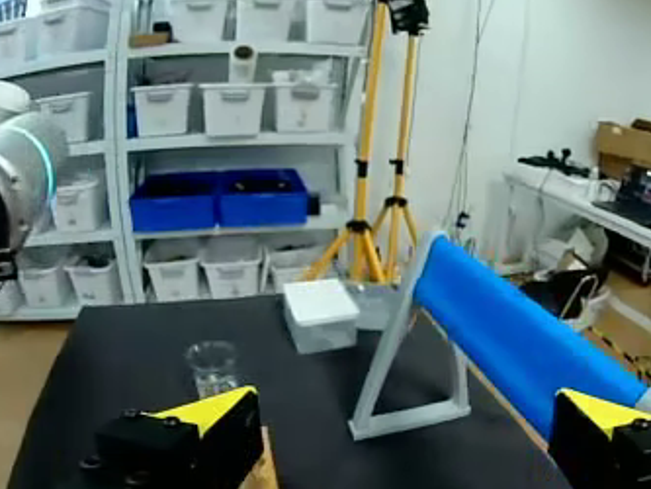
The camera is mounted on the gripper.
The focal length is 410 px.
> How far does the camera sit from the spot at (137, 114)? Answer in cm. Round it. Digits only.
168
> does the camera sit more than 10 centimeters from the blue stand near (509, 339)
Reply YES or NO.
YES
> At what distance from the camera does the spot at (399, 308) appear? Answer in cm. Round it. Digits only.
42
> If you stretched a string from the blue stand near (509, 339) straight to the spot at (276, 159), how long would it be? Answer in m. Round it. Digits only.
2.25
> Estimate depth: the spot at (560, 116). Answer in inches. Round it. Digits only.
103
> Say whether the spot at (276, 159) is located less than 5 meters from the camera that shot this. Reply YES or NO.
YES
